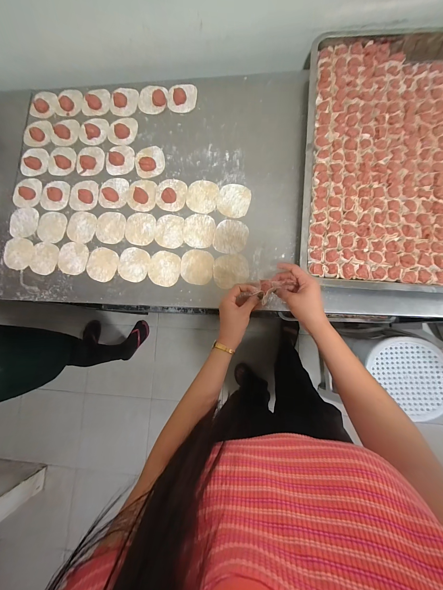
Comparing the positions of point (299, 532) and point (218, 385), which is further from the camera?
point (218, 385)

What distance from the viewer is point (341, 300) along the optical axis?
1.643 ft

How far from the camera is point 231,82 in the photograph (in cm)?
60.3

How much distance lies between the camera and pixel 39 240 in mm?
599

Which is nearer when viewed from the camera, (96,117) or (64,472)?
(96,117)

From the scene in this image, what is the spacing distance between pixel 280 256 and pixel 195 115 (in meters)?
0.43

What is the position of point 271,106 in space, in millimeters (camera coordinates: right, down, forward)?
(125, -468, 581)

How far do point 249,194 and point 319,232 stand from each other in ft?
0.61

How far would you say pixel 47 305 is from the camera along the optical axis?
1.43 metres

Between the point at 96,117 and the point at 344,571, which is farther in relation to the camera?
the point at 96,117

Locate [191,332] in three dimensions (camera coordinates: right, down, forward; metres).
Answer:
(-0.171, 0.211, 1.315)

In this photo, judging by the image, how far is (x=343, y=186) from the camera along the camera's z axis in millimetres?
502

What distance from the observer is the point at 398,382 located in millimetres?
784

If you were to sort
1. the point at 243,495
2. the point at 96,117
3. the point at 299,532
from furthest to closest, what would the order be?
the point at 96,117 > the point at 243,495 > the point at 299,532

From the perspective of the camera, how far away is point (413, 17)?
512 millimetres

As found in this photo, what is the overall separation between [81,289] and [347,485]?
2.003 feet

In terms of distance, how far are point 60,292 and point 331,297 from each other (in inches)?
24.98

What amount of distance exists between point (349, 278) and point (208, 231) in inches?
12.77

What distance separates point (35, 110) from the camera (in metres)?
0.65

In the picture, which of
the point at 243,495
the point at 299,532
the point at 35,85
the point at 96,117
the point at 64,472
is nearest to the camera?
the point at 299,532

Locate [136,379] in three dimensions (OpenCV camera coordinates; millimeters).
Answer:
(-493, 491, 1355)

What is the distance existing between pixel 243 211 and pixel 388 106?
1.276 feet

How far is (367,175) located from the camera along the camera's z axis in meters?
0.50
